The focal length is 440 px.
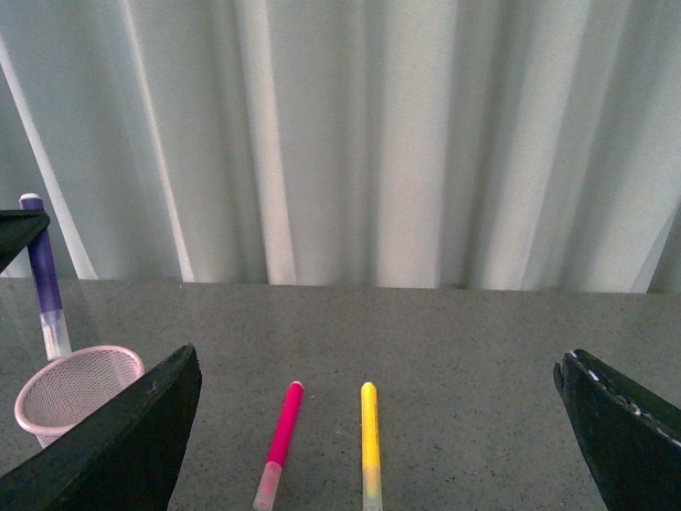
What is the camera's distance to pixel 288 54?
49.7 centimetres

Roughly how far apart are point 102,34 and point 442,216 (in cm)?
48.0

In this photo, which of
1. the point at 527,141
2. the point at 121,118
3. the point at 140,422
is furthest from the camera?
the point at 121,118

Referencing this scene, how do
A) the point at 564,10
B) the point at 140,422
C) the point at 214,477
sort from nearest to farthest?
the point at 140,422
the point at 214,477
the point at 564,10

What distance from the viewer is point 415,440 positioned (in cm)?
40.8

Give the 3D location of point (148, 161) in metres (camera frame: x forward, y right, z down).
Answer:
(0.608, -0.267, -0.130)

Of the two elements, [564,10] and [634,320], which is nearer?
[564,10]

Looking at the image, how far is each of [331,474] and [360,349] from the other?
16.9 centimetres

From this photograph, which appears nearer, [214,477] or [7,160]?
[214,477]

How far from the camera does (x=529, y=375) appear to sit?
0.481m

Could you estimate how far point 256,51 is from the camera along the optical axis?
502 millimetres

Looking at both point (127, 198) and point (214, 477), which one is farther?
point (127, 198)

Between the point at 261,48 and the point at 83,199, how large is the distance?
328 mm

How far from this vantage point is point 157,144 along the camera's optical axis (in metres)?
0.546

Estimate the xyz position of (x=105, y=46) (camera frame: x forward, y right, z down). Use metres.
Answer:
(0.537, -0.289, -0.257)

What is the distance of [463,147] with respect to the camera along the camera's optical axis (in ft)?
1.875

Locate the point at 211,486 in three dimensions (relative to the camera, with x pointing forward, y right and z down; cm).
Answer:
(36.9, -11.0, 19.7)

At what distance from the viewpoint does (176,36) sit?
50.3 centimetres

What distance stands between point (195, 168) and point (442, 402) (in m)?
0.419

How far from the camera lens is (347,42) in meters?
0.515

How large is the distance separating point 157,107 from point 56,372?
33.0 centimetres

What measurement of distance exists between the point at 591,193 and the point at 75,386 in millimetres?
642

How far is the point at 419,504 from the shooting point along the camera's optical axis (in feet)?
1.158
